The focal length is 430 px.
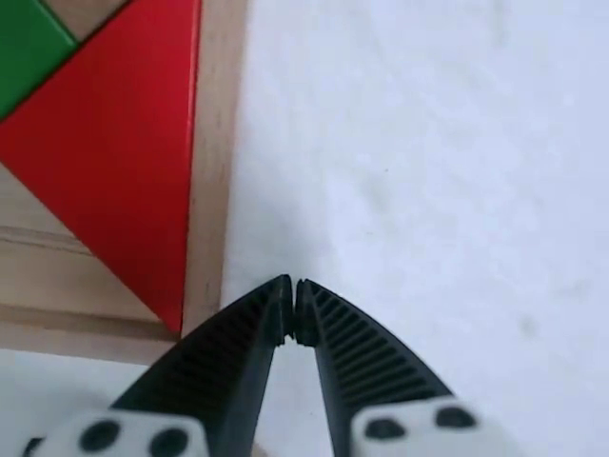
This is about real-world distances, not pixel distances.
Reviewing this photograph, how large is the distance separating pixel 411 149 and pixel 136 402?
86 millimetres

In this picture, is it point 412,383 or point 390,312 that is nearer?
point 412,383

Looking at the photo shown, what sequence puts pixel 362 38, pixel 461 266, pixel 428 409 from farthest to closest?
pixel 461 266 → pixel 362 38 → pixel 428 409

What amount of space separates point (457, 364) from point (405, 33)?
103mm

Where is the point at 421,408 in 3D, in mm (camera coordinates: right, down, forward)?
(22, 34, 78)

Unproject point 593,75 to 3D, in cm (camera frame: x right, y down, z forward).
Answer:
(7.2, -3.6, 10.5)

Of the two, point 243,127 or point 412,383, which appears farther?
point 243,127

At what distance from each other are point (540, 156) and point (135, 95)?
10.3 centimetres

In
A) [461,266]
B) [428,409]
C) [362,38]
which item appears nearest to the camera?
[428,409]

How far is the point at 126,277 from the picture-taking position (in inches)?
4.79

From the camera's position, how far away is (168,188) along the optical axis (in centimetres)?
11.1

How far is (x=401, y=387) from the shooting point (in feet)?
0.281

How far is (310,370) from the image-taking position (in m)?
0.144

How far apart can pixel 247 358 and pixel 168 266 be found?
40 millimetres

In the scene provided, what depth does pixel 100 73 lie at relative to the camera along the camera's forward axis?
99 millimetres

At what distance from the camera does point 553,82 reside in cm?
10.6

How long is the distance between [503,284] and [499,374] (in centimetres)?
3.6

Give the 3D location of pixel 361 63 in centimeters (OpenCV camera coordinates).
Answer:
(1.5, -3.9, 10.6)

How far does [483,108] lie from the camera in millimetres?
109

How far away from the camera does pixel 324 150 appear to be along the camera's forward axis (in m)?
0.115

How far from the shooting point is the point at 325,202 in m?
0.121

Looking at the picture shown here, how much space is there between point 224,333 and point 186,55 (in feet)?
0.211

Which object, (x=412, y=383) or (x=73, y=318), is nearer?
(x=412, y=383)
